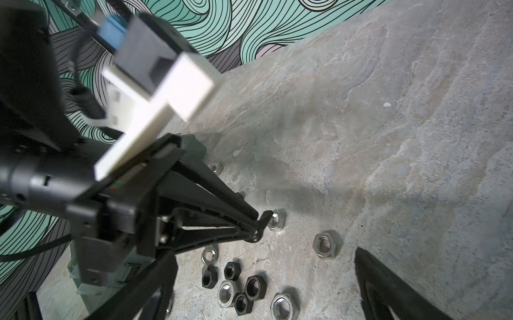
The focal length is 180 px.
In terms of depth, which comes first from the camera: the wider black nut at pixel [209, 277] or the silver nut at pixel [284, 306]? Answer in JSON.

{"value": "silver nut"}

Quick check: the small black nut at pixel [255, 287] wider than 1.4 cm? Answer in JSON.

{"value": true}

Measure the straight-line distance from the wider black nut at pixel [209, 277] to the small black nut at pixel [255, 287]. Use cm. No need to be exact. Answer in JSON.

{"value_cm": 7}

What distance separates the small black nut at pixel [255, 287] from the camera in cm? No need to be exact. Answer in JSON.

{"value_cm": 20}

